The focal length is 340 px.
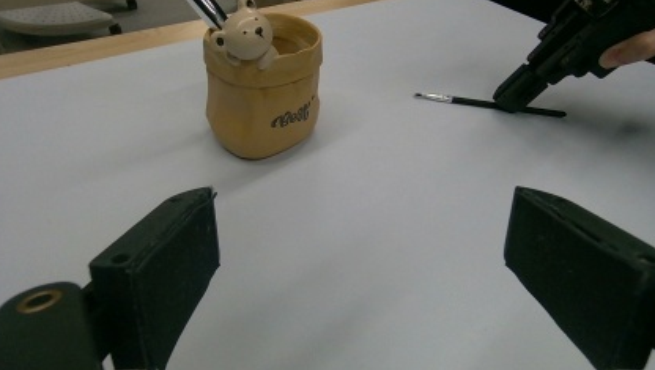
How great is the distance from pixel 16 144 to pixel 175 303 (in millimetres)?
261

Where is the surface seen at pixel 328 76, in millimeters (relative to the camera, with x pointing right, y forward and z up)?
(1, 348, 111)

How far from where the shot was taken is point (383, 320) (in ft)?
0.59

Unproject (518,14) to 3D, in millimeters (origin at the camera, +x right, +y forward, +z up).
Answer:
(298, 529, 265)

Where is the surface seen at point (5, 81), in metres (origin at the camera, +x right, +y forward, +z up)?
(-0.279, 0.293, 0.090)

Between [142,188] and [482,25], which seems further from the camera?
[482,25]

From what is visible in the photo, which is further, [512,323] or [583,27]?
[583,27]

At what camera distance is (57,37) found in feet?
4.95

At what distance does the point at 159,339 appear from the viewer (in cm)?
6.7

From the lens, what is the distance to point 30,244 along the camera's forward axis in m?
0.19

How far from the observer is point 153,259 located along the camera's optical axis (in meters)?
0.07

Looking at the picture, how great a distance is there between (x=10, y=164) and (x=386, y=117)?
28.3cm

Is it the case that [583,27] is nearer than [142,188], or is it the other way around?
[142,188]

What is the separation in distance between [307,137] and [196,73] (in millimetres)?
141

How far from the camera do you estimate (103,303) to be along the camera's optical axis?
0.06 metres

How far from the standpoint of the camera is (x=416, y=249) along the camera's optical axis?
21.2 centimetres

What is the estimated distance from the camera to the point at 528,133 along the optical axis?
12.24 inches

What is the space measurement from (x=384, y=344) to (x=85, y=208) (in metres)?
0.19

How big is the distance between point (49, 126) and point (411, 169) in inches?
10.97

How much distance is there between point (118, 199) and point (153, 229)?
0.17 metres

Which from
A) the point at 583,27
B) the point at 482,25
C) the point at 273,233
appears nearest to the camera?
the point at 273,233

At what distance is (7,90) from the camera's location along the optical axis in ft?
0.93

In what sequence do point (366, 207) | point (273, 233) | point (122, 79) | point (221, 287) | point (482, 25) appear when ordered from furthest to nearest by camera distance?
1. point (482, 25)
2. point (122, 79)
3. point (366, 207)
4. point (273, 233)
5. point (221, 287)
